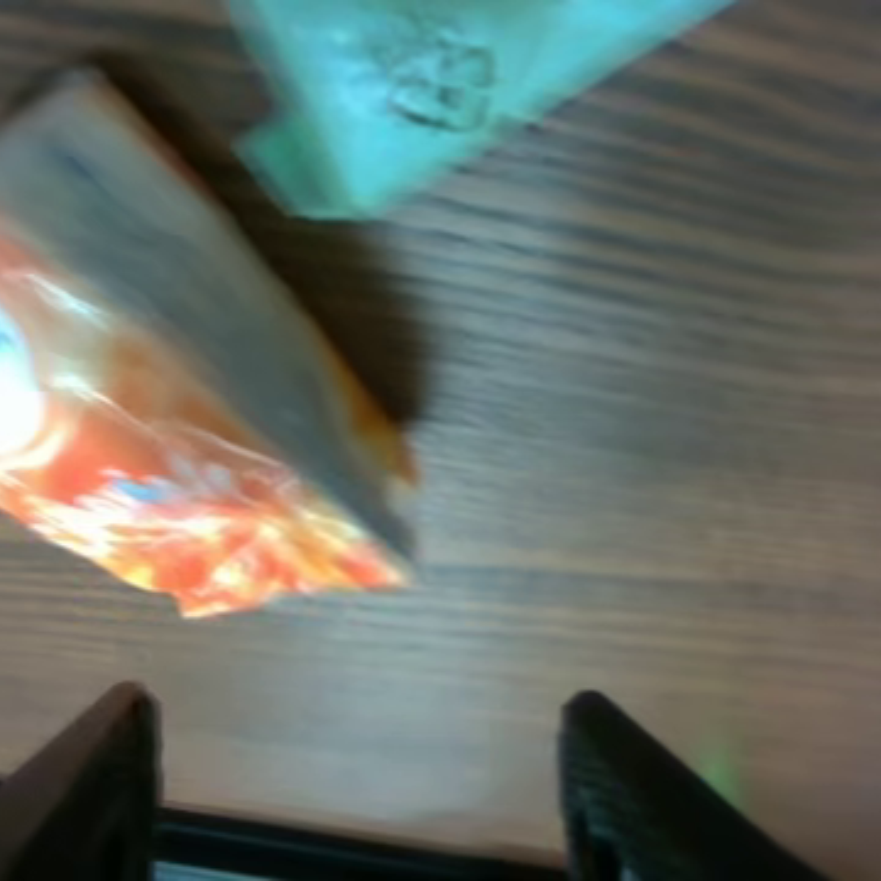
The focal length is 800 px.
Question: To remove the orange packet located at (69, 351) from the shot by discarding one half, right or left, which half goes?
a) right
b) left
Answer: b) left

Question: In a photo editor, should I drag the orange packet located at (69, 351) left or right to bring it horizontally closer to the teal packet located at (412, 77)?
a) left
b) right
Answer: b) right

